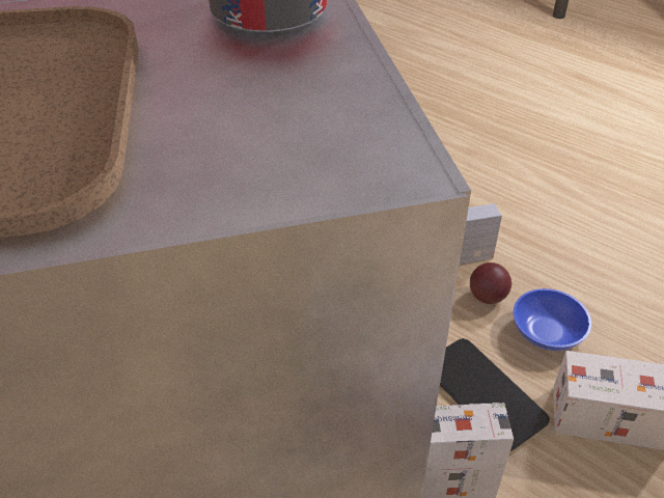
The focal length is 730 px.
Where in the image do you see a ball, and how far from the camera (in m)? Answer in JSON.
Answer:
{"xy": [490, 283], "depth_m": 0.958}

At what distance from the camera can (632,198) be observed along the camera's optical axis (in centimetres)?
115.6

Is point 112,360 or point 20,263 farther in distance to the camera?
point 112,360

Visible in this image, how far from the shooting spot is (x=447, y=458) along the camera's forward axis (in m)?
0.68

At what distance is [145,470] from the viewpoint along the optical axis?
1.565 ft

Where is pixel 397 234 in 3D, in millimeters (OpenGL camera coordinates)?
(35, 7, -385)

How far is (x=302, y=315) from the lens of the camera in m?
0.41

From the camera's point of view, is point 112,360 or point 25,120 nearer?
point 112,360

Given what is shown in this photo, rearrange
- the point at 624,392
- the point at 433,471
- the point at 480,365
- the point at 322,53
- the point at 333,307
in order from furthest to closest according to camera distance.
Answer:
the point at 480,365
the point at 624,392
the point at 433,471
the point at 322,53
the point at 333,307

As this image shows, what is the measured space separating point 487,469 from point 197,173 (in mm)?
454

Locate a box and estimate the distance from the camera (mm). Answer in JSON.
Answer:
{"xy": [468, 451], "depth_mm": 674}

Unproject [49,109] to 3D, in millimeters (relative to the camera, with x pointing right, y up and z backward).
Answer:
(-167, 83, -434)

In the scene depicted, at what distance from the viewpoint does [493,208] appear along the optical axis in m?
1.01

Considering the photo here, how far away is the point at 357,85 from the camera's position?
0.46m

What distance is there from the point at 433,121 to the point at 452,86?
13.0cm

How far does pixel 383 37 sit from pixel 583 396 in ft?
3.21

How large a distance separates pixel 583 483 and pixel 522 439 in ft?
0.26

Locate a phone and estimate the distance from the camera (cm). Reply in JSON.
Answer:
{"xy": [490, 386], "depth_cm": 88.8}

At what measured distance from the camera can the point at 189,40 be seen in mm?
500

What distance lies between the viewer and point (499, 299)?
0.97 m
